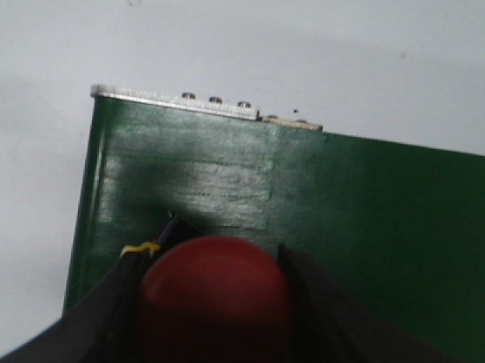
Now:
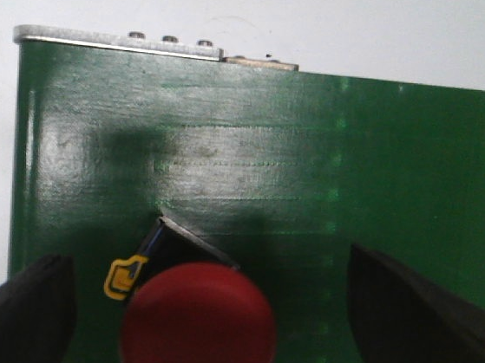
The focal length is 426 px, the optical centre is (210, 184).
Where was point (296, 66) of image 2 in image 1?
[320, 126]
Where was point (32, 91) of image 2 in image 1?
[102, 133]
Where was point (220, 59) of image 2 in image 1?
[257, 118]
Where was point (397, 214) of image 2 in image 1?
[401, 258]
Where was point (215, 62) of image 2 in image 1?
[252, 121]
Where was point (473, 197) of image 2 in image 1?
[469, 248]
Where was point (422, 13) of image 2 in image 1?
[433, 82]
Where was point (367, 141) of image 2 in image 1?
[376, 193]
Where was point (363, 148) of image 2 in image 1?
[372, 198]
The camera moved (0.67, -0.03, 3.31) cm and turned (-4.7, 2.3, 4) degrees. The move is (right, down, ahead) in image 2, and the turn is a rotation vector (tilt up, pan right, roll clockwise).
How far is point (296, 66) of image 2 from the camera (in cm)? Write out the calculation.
Same point in image 1: (320, 126)
Lens distortion: small
Corrected for the turn = (320, 126) rotated by (4.7, -2.3, -4) degrees = (298, 84)
Shift in y = 84 - 66 = 18 px
Pixels from centre = 84 - 184 = -100 px
Depth = (focal length * move down - pixels from centre * move ahead) / shift = (426 * (-0.03) - (-100) * 3.31) / 18 = (-12.78 - (-331)) / 18 = 318.22 / 18 = 17.7 cm
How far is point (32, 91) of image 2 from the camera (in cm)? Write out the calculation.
Same point in image 1: (102, 133)
Lens distortion: small
Corrected for the turn = (102, 133) rotated by (4.7, -2.3, -4) degrees = (77, 105)
Shift in x = 77 - 32 = 45 px
Pixels from centre = 77 - 210 = -133 px
Depth = (focal length * move right - pixels from centre * move ahead) / shift = (426 * 0.67 - (-133) * 3.31) / 45 = (285.42 - (-440.23)) / 45 = 725.65 / 45 = 16.1 cm
